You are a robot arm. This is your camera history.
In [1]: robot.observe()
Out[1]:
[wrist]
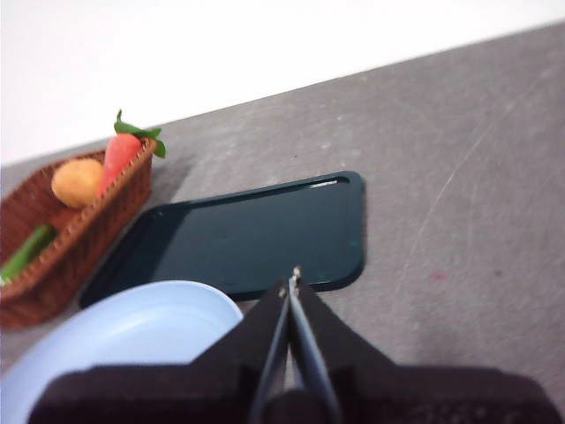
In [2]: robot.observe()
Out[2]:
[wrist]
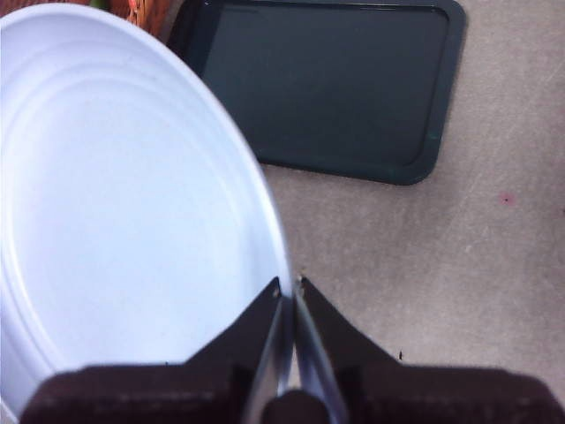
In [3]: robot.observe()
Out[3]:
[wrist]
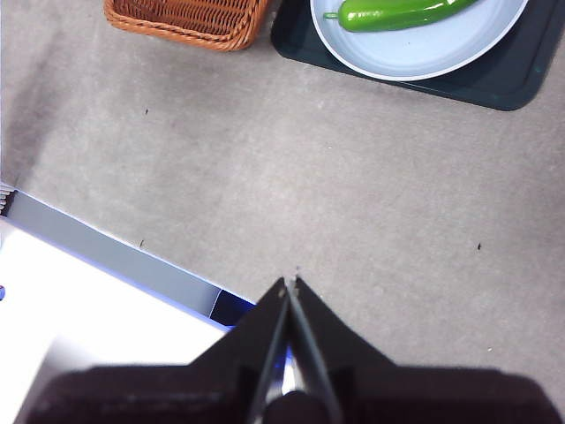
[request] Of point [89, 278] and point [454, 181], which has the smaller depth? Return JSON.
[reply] {"answer": "point [454, 181]"}
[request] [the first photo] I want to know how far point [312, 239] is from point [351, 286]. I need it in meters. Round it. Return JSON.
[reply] {"answer_m": 0.07}
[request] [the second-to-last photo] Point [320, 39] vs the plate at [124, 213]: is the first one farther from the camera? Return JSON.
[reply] {"answer": true}
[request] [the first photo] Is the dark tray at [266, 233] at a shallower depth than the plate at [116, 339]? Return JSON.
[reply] {"answer": false}
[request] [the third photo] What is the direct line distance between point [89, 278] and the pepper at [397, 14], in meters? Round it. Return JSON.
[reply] {"answer_m": 0.46}
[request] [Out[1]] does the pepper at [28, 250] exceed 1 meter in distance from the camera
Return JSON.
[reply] {"answer": false}
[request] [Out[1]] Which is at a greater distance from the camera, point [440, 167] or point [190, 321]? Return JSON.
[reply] {"answer": "point [440, 167]"}
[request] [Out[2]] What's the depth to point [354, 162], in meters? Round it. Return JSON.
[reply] {"answer_m": 0.32}
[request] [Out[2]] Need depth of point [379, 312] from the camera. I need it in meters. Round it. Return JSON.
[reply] {"answer_m": 0.29}
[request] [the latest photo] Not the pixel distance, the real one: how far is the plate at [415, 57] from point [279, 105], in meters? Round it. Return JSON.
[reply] {"answer_m": 0.14}
